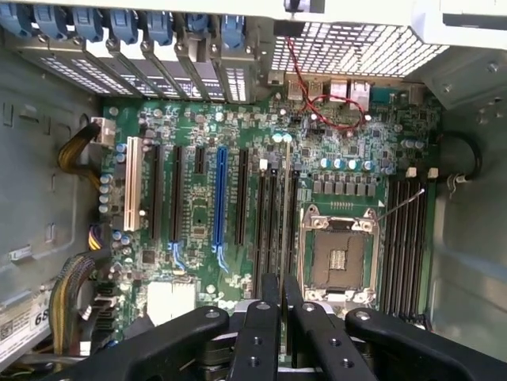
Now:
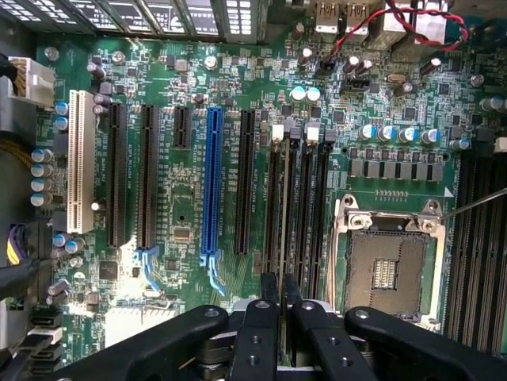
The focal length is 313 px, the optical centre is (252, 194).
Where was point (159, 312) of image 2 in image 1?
[184, 284]
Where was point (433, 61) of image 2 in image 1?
[366, 117]
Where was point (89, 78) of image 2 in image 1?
[138, 127]
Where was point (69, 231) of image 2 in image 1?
[125, 229]
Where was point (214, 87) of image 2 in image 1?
[221, 133]
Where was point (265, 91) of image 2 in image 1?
[256, 135]
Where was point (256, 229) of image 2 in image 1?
[249, 228]
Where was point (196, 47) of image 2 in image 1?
[209, 106]
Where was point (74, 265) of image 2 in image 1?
[126, 253]
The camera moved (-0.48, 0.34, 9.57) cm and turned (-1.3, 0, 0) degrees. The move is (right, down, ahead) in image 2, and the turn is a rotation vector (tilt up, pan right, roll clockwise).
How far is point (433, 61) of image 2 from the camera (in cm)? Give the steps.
Match in image 1: (366, 117)
Lens distortion: small
With the camera's turn undone = (366, 117) rotated by (1.3, 0, 0) degrees = (367, 109)
Shift in x = 367 - 433 = -66 px
Pixels from centre = 367 - 252 = 115 px
Depth = (focal length * move right - pixels from centre * move ahead) / shift = (313 * (-0.48) - 115 * 9.57) / (-66) = (-150.24 - 1100.55) / (-66) = -1250.79 / (-66) = 19.0 cm
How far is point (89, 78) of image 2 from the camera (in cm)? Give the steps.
Match in image 1: (138, 127)
Lens distortion: small
With the camera's turn undone = (138, 127) rotated by (1.3, 0, 0) degrees = (137, 120)
Shift in x = 137 - 89 = 48 px
Pixels from centre = 137 - 252 = -115 px
Depth = (focal length * move right - pixels from centre * move ahead) / shift = (313 * (-0.48) - (-115) * 9.57) / 48 = (-150.24 - (-1100.55)) / 48 = 950.31 / 48 = 19.8 cm
